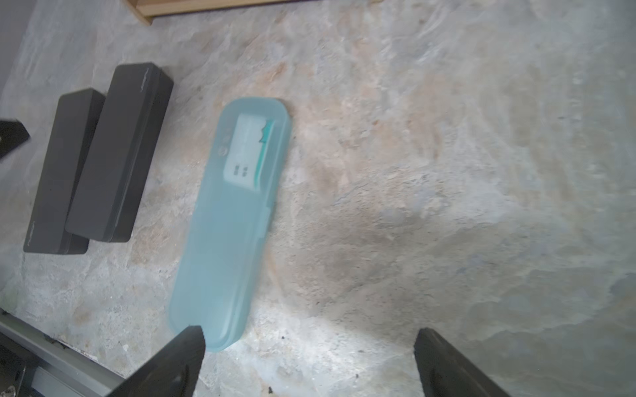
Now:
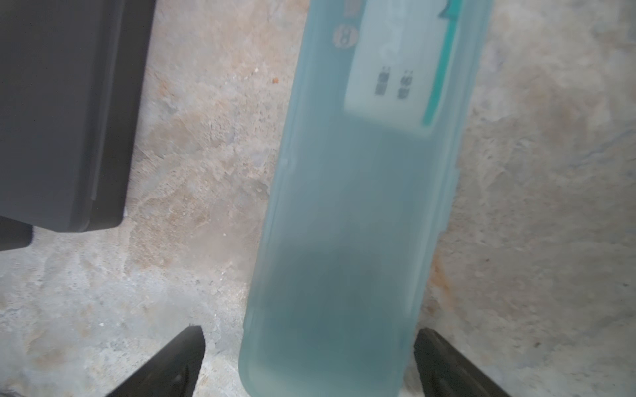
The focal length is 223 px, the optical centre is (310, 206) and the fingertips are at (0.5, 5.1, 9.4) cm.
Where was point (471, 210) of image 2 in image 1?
[287, 229]
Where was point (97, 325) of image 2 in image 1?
[109, 297]
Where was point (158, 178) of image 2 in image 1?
[149, 216]
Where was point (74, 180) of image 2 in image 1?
[109, 216]
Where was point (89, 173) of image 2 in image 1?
[115, 213]
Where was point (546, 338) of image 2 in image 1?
[322, 299]
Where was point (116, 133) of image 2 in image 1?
[131, 194]
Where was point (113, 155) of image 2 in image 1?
[128, 204]
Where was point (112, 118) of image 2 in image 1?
[130, 187]
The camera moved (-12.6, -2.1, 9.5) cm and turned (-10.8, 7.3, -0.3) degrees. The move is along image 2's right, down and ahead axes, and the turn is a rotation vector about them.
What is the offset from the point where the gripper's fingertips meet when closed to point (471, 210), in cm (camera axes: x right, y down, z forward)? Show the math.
In image 1: (287, 229)
Lens distortion: small
Without the rotation = (287, 229) rotated by (10.8, -7.3, 0.3) degrees = (258, 187)
Parallax in x = 258 - 471 = -213 px
Pixels from centre = 258 - 310 = -52 px
Depth = (focal length × move right - pixels from centre × move ahead) / parallax = (223 × (-12.6) - (-52) × 9.5) / (-213) = (-2809.8 - (-494)) / (-213) = -2315.8 / (-213) = 10.9 cm
Right of the camera = (x - centre x) × depth / focal length = (471 - 310) × 10.9 / 223 = 7.9 cm
Down from the camera = (y - centre y) × depth / focal length = (210 - 206) × 10.9 / 223 = 0.2 cm
Offset = (right, down, depth) - fingertips = (7.9, 0.2, 10.9) - (0.5, 5.1, 9.4) = (7.4, -4.9, 1.5) cm
Between the fingers? no
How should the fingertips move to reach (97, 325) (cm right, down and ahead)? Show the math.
In image 1: (109, 297)
Lens distortion: small
Without the rotation = (109, 297) rotated by (10.8, -7.3, 0.3) degrees = (65, 258)
Parallax in y = 258 - 325 = -67 px
Pixels from centre = 258 - 206 = 52 px
Depth = (focal length × move down - pixels from centre × move ahead) / parallax = (223 × (-2.1) - 52 × 9.5) / (-67) = (-468.3 - 494) / (-67) = -962.3 / (-67) = 14.4 cm
Right of the camera ≈ -13.7 cm
Down from the camera ≈ 7.2 cm
Offset = (right, down, depth) - fingertips = (-13.7, 7.2, 14.4) - (0.5, 5.1, 9.4) = (-14.2, 2.1, 5.0) cm
Between the fingers? no
